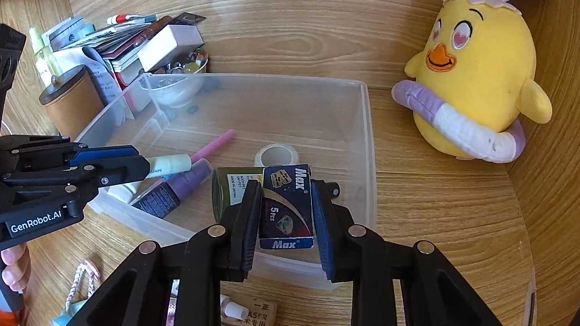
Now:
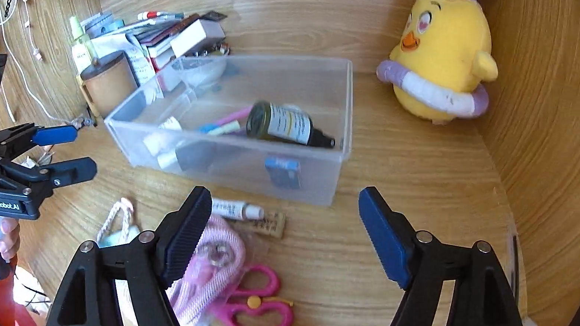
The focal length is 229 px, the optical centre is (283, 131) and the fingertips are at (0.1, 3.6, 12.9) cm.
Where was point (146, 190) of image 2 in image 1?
[112, 248]
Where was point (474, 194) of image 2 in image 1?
[499, 251]
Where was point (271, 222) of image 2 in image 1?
[259, 316]
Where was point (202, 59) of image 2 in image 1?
[173, 75]
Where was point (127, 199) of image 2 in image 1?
[91, 262]
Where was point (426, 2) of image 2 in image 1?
[463, 7]
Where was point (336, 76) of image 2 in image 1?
[345, 103]
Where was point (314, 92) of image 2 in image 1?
[314, 120]
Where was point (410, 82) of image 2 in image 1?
[445, 119]
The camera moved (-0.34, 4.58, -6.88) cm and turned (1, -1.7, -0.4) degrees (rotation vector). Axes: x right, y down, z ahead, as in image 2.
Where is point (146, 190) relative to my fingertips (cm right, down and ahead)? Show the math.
Same point in image 1: (112, 248)
Lens distortion: too large to triangulate
Estimated depth ≈ 22.3 cm
Right of the camera ≈ -15.7 cm
Down from the camera ≈ 6.8 cm
Offset = (right, down, depth) - fingertips = (-15.7, 6.8, 22.3) - (0.1, 3.6, 12.9) = (-15.8, 3.2, 9.4) cm
Between the fingers? no
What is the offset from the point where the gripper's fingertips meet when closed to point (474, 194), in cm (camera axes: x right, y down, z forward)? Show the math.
Same point in image 1: (499, 251)
Lens distortion: too large to triangulate
Estimated depth ≈ 17.6 cm
Right of the camera ≈ 20.6 cm
Down from the camera ≈ 6.8 cm
Offset = (right, down, depth) - fingertips = (20.6, 6.8, 17.6) - (0.1, 3.6, 12.9) = (20.5, 3.2, 4.7) cm
Between the fingers? no
